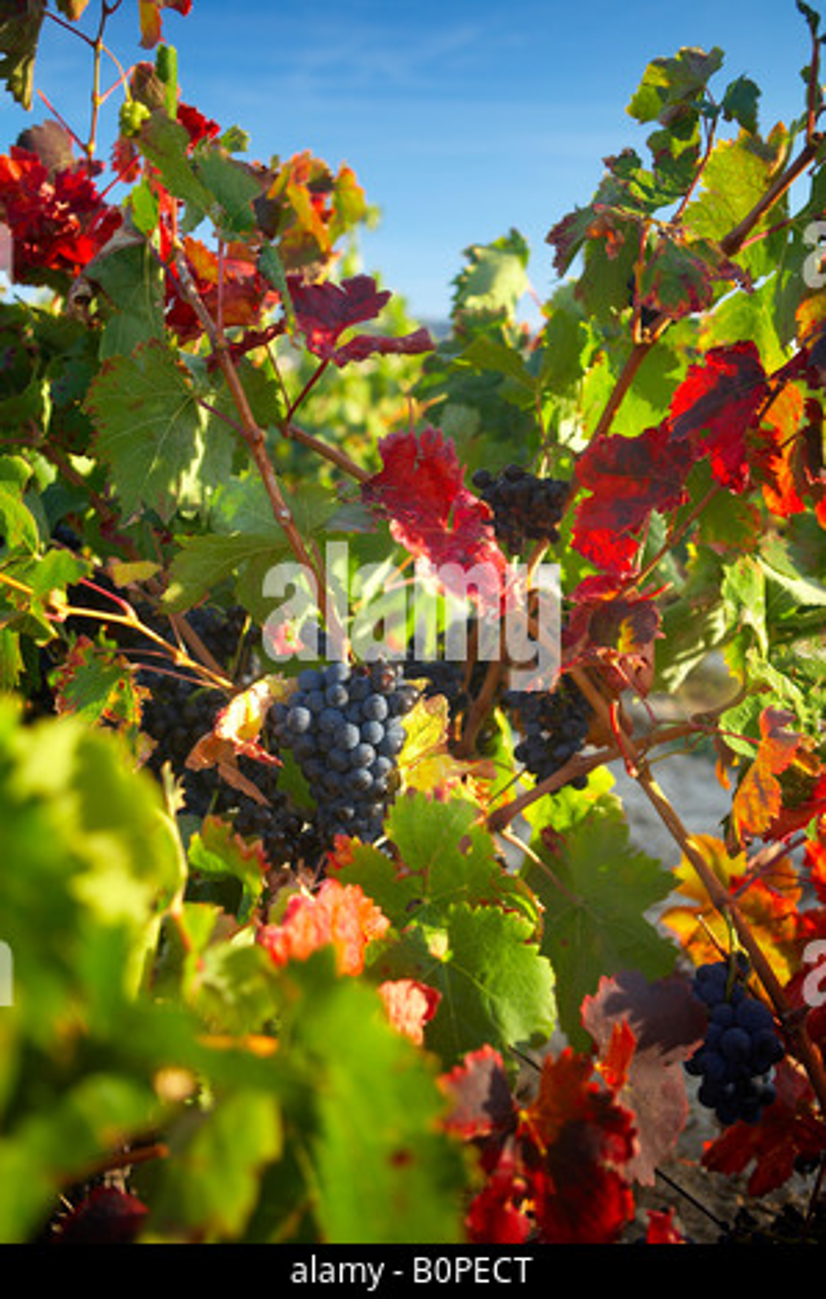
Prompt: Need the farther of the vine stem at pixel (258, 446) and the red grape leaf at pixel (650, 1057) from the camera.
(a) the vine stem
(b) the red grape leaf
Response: a

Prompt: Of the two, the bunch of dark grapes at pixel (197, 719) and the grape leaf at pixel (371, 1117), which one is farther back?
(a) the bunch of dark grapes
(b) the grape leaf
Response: a

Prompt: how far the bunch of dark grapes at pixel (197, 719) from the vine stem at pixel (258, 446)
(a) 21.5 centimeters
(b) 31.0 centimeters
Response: a

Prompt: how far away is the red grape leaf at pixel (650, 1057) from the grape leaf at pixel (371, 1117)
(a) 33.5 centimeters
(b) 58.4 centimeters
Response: a

